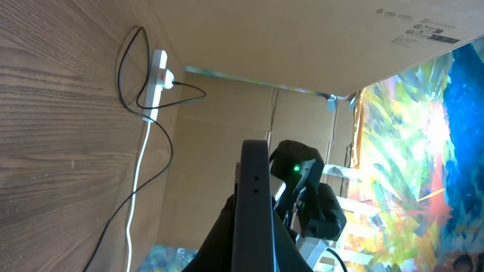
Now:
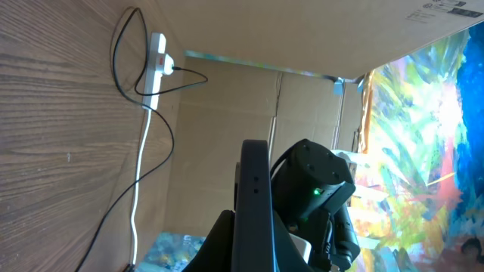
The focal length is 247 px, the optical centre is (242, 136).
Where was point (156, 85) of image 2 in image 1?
[156, 99]
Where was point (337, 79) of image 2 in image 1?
[330, 96]
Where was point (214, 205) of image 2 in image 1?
[208, 218]
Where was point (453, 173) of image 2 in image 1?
[442, 189]
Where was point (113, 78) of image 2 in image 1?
[117, 91]
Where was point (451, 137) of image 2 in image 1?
[439, 154]
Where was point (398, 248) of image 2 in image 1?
[391, 264]
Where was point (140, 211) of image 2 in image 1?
[135, 221]
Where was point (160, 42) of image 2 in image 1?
[162, 58]
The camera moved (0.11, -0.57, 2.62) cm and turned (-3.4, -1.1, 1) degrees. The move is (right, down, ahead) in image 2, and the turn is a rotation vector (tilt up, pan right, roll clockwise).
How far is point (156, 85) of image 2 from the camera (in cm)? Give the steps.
Same point in image 1: (156, 99)
Lens distortion: small
Corrected for the turn = (156, 99) rotated by (3.4, 1.1, -1) degrees = (160, 86)
Parallax in x = 160 − 156 = 4 px, too small to triangulate
Depth ≈ 67.0 cm
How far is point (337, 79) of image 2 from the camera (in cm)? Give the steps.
Same point in image 1: (330, 96)
Lens distortion: small
Corrected for the turn = (330, 96) rotated by (3.4, 1.1, -1) degrees = (336, 79)
Parallax in x = 336 − 337 = -1 px, too small to triangulate
Depth ≈ 116.7 cm
